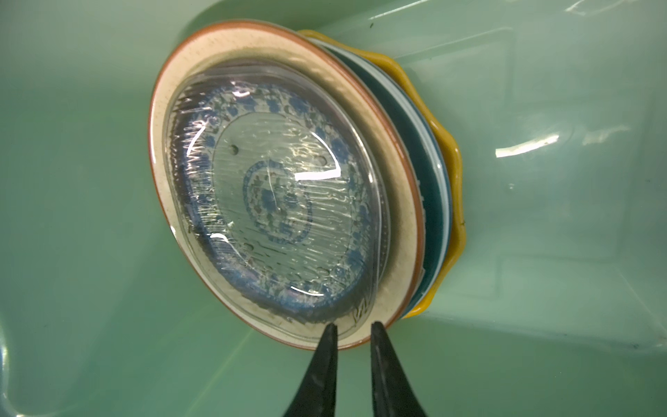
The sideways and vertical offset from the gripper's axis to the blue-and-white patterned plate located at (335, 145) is 0.2 inches to the left and 2.5 inches up.
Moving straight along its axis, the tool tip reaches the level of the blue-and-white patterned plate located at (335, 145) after 1.5 inches.
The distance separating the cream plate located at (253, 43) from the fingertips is 4.6 inches.
